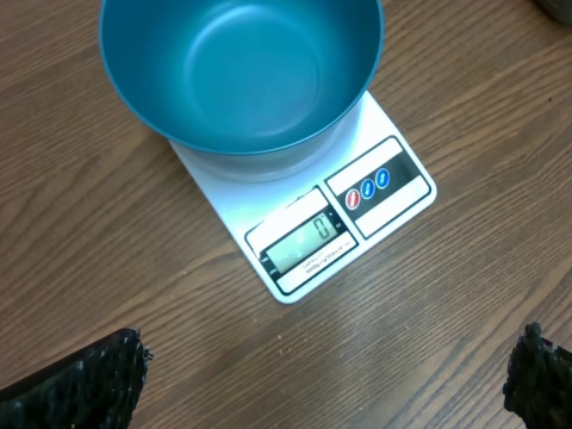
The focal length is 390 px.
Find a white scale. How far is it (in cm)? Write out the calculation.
Pixel: (306, 215)
Endpoints: (227, 227), (388, 118)
Size in pixels = √((388 - 227)² + (227 - 118)²) = 194 px
True size ≈ 15.1 cm
Distance from the camera = focal length × true size / size in pixels = 390 × 15.1 / 194 = 30.4 cm
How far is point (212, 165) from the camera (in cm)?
27.9
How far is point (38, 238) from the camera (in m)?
0.298
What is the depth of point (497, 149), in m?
0.335
